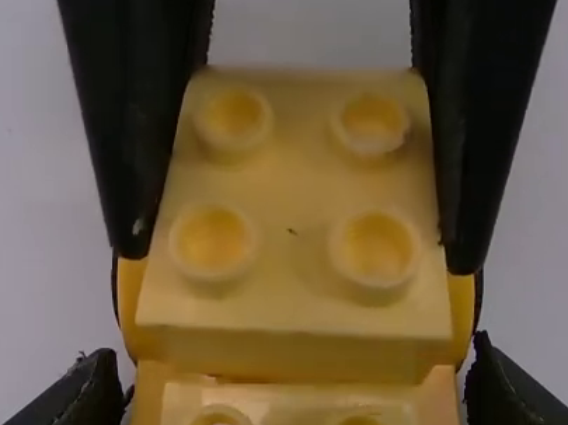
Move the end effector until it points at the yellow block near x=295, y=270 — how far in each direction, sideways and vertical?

0.1 cm to the right, 3.6 cm up

